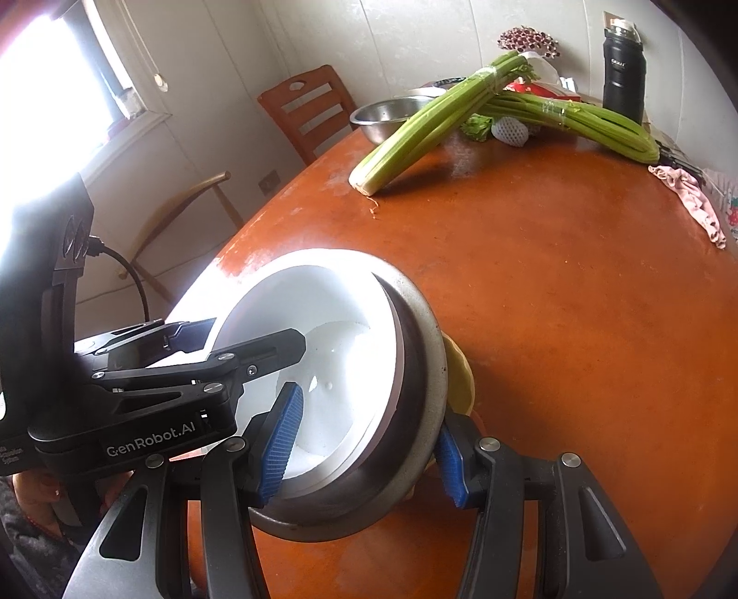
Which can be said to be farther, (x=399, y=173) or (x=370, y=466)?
(x=399, y=173)

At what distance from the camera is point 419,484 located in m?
0.161

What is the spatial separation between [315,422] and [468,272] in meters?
0.186

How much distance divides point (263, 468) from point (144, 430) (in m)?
0.041

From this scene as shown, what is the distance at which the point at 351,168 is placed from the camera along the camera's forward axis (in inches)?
16.44

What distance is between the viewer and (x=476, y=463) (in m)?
0.073

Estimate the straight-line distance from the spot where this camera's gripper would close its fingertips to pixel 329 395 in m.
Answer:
0.023

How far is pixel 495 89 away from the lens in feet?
0.965

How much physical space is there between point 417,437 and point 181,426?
0.262ft

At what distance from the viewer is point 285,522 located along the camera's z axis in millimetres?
90

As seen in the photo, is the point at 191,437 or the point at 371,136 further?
the point at 371,136

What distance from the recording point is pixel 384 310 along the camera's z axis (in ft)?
0.327

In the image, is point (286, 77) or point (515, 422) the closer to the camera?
point (515, 422)

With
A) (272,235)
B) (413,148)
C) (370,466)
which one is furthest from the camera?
(272,235)

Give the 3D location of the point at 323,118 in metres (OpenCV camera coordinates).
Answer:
(-0.170, -0.823, 0.975)

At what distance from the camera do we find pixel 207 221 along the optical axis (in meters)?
0.905

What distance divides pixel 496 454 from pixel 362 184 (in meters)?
0.331

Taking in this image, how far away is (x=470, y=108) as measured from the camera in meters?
0.305

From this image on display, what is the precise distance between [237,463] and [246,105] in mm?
1291

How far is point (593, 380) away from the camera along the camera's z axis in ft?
0.522

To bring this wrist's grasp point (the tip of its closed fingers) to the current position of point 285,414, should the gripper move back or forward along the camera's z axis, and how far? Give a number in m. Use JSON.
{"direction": "back", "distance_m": 0.032}

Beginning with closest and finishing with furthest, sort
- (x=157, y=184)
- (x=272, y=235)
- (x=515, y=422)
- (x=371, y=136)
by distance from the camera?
(x=515, y=422), (x=272, y=235), (x=371, y=136), (x=157, y=184)

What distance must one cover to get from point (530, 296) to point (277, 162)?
1250 millimetres

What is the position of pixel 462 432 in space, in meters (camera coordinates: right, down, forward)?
(0.033, 0.039, 0.086)

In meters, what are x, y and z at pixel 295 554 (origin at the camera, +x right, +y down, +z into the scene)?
(-0.049, 0.172, 0.147)

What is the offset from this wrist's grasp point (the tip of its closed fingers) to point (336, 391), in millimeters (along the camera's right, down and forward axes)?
(-15, 2, 11)

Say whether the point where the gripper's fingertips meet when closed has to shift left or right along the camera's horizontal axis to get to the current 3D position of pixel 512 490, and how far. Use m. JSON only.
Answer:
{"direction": "right", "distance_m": 0.037}
